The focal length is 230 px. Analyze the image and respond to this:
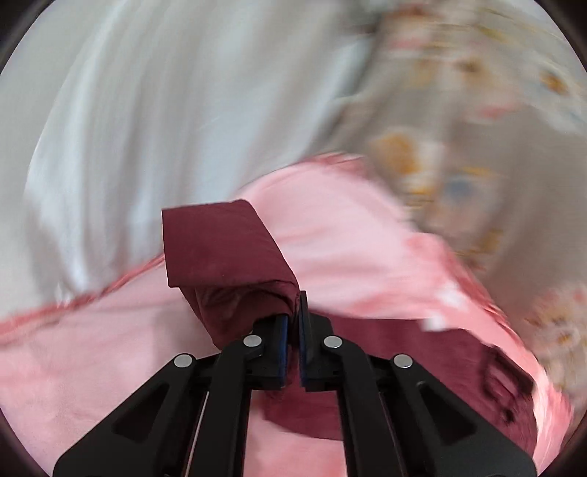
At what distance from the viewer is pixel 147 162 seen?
0.575 ft

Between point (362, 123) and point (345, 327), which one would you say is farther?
point (362, 123)

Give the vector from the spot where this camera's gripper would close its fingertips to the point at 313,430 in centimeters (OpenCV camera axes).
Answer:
(2.0, 15.5, 3.2)

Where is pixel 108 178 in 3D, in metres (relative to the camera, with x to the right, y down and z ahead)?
(-0.164, -0.053, 0.145)

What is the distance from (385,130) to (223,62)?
0.35 metres

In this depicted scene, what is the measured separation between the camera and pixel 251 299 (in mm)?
96

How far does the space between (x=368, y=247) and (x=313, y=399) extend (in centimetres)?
23.1

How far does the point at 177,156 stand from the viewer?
20.4 centimetres

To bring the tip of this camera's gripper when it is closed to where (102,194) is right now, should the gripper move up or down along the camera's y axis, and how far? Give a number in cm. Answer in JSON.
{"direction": "up", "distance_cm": 7.4}

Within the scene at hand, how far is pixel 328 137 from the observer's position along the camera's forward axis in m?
0.42

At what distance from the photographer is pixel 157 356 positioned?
17.6cm

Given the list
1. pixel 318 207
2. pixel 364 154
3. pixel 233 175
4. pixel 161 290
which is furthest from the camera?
pixel 364 154

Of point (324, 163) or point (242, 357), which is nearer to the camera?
point (242, 357)

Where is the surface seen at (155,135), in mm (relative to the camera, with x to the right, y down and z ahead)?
(-128, -94, 164)

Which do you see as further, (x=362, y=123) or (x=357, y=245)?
(x=362, y=123)

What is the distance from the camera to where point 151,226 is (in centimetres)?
23.0

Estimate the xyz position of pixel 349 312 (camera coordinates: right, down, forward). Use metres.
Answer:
(0.078, 0.105, 0.299)

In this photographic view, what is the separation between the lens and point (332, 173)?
41.8 centimetres

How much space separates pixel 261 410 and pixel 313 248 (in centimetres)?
21.5

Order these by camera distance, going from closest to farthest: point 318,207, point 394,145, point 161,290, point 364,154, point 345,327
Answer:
point 161,290 < point 345,327 < point 318,207 < point 394,145 < point 364,154

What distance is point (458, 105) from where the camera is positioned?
288 millimetres

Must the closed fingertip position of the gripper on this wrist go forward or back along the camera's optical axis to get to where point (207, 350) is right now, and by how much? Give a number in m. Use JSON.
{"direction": "forward", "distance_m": 0.070}

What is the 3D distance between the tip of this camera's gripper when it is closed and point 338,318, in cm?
17.6

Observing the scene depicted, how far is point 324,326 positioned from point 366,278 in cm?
24.8

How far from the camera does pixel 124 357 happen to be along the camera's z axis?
6.18 inches

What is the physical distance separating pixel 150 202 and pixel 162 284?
9.8 centimetres

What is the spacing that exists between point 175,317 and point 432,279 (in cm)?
46.7
